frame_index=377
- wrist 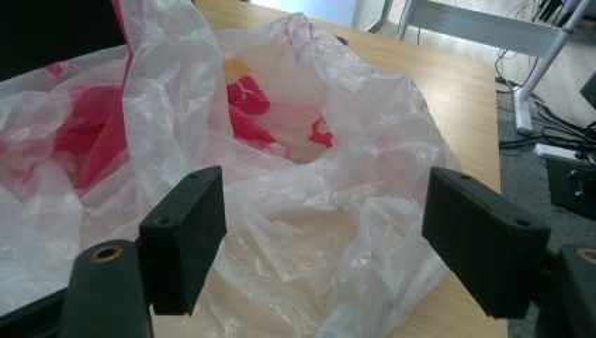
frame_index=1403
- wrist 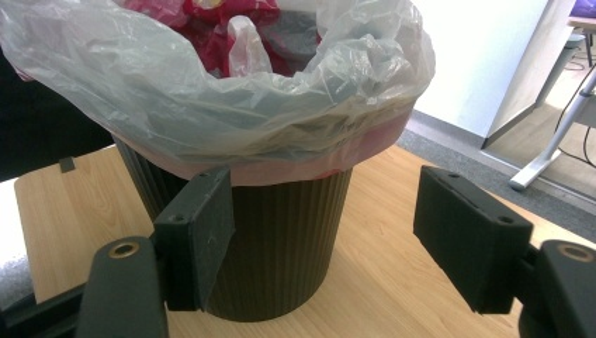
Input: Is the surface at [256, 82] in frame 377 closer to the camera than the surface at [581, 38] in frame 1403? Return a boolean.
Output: true
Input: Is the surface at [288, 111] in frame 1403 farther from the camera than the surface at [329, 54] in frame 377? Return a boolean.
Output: false
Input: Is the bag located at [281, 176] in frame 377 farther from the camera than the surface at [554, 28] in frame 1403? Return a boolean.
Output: false
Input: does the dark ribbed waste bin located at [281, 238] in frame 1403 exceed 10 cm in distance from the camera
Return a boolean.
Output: true
